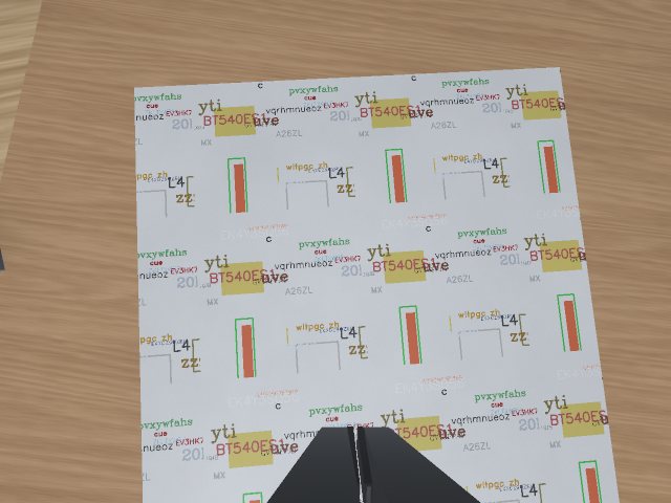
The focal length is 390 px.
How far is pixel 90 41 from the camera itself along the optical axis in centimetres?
18.7

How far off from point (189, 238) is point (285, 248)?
0.045 meters

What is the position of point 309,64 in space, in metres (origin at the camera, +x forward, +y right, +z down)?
(0.190, -0.013, -0.092)

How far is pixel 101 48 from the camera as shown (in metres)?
0.187

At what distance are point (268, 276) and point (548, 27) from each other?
0.618 feet

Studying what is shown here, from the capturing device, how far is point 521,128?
19.0cm

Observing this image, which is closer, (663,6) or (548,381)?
(548,381)

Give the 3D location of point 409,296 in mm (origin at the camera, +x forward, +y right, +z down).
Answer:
(180, 34, 21)

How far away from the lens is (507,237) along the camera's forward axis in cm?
18.5

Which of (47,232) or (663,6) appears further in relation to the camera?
(663,6)

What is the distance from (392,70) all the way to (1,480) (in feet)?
0.838

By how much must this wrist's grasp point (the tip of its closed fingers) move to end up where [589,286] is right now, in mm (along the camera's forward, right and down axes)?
(67, 115, -39)

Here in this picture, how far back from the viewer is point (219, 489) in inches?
6.62

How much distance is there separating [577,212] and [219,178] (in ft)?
0.565

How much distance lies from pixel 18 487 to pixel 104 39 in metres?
0.207

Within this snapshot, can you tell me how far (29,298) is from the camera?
0.570ft

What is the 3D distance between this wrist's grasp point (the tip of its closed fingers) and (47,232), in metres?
0.164

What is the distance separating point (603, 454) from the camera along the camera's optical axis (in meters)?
0.176

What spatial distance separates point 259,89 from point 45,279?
0.132m

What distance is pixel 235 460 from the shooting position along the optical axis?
0.557ft

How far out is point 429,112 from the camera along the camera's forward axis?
19.0cm

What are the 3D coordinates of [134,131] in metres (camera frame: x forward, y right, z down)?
(0.183, -0.095, -0.057)

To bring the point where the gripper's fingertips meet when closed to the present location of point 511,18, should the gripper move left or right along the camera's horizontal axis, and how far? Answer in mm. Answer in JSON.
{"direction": "right", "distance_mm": 83}
